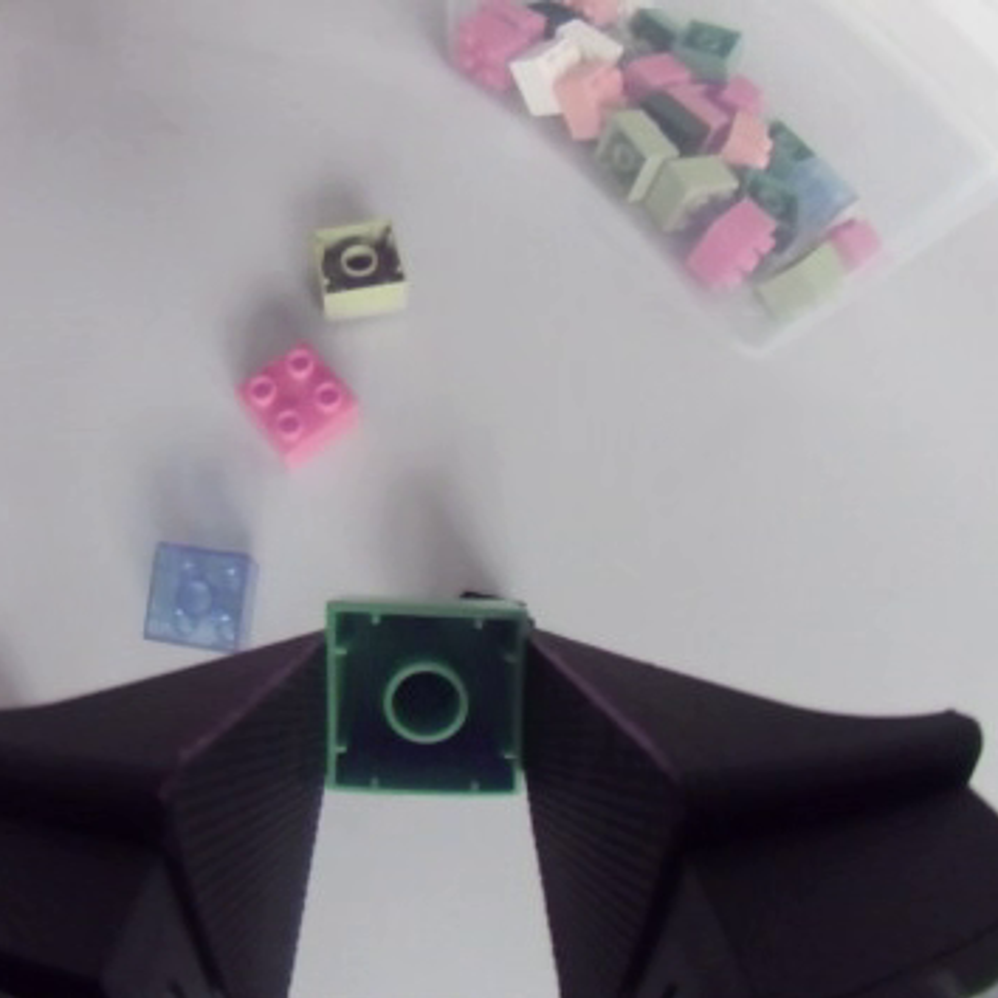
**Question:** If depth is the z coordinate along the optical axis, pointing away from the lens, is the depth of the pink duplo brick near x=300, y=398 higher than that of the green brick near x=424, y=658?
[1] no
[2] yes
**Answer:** [2] yes

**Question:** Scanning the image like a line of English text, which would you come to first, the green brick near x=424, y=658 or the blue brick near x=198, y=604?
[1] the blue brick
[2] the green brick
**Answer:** [1] the blue brick

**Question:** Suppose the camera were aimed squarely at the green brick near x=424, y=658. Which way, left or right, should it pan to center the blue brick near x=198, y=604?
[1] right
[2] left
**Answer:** [2] left

